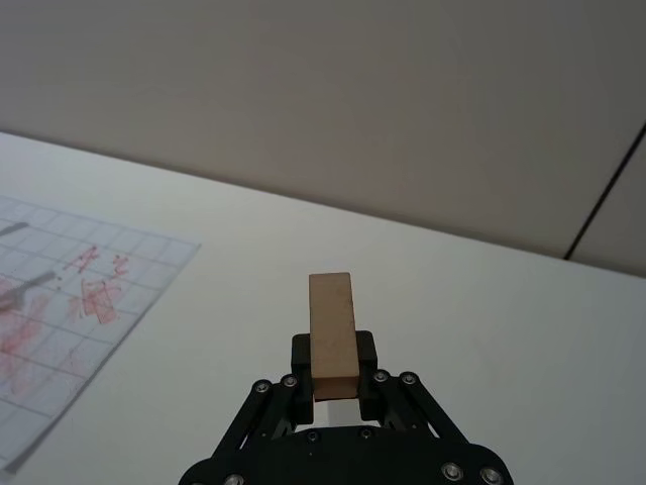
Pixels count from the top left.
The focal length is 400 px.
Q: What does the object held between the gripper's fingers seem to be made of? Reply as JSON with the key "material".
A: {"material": "wood"}
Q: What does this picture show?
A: A black gripper holds a tan rectangular block over a white surface, with a sheet of grid-lined paper with red marks on the left and a pale wall or panel behind.
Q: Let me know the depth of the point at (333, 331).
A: roughly 16.3cm
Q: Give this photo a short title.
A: Gripper holding a block
